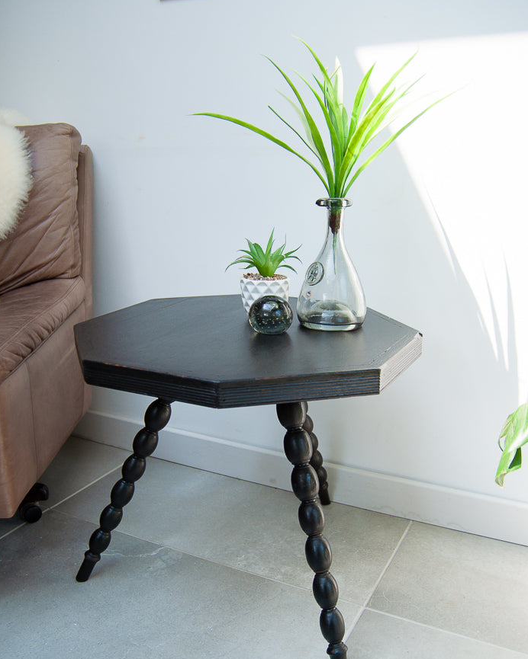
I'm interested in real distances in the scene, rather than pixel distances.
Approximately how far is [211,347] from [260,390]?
179mm

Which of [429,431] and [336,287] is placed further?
[429,431]

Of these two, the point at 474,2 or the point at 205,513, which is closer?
the point at 474,2

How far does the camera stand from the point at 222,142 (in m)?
1.61

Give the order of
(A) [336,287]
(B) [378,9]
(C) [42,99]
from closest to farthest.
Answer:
(A) [336,287] → (B) [378,9] → (C) [42,99]

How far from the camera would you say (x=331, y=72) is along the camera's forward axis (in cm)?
144

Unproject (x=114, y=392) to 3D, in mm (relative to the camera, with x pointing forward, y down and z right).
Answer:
(1922, 197, -466)

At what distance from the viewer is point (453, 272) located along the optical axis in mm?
1420

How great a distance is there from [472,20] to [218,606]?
130 centimetres

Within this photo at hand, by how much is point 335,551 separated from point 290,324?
59 centimetres

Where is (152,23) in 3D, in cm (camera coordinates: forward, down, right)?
(164, -81, -30)

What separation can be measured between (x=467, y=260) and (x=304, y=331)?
467 mm

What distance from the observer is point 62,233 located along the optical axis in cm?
158

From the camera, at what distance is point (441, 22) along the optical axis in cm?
132

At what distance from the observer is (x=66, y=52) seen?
178 cm

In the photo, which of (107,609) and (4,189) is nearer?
(107,609)

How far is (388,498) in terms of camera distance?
61.7 inches

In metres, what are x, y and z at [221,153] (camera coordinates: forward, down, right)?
(1.62, -0.46, -0.11)

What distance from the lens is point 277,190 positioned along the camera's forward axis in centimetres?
157

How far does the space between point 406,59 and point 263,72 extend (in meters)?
0.35

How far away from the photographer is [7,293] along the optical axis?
1.56 meters

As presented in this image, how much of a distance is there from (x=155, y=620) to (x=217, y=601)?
0.43ft

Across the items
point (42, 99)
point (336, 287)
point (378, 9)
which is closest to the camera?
point (336, 287)
